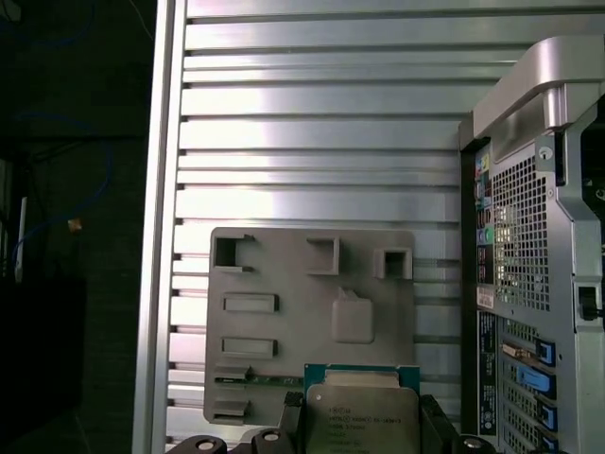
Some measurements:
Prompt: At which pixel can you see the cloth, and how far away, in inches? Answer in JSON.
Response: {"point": null, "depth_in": null}

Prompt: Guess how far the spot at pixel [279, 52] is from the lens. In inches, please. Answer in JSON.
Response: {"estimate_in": 16.7}

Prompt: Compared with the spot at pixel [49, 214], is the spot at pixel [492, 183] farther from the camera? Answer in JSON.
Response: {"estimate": false}

